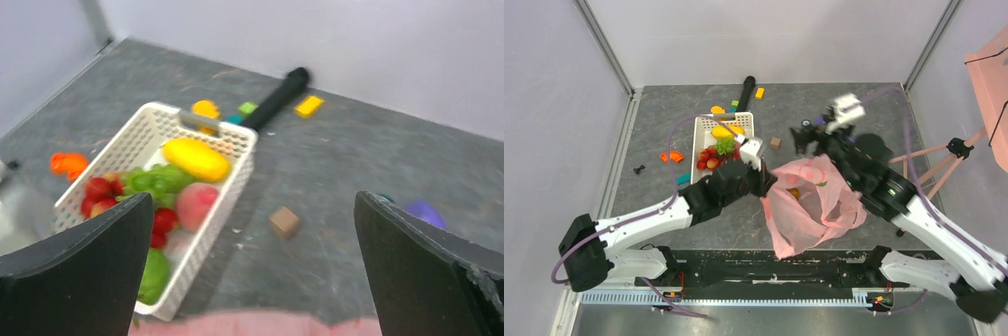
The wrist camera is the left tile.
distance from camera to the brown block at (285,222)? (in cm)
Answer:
The depth is 52.3 cm.
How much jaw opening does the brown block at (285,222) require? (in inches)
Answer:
1.7 in wide.
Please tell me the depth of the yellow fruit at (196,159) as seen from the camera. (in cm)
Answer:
57.7 cm or so.
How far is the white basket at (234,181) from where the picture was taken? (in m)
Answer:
The white basket at (234,181) sits about 0.518 m away.
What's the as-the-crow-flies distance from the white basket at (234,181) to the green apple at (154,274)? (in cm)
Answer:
16.1 cm or so.
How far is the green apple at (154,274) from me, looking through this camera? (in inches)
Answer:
Around 17.5 in.
